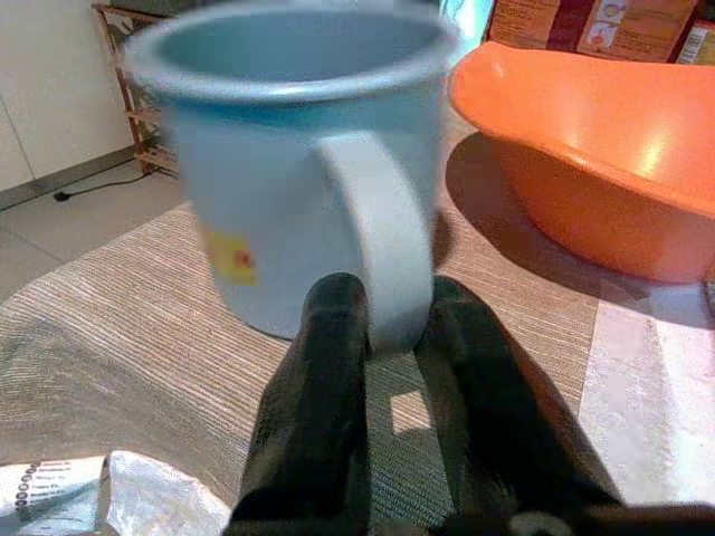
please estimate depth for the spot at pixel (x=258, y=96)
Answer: Maybe 9.2 cm.
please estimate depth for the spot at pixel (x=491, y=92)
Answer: Maybe 21.7 cm.
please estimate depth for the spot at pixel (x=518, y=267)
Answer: Maybe 18.2 cm.
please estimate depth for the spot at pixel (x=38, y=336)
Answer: Maybe 15.8 cm.
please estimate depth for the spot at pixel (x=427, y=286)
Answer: Maybe 8.3 cm.
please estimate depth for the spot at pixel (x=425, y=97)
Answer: Maybe 10.6 cm.
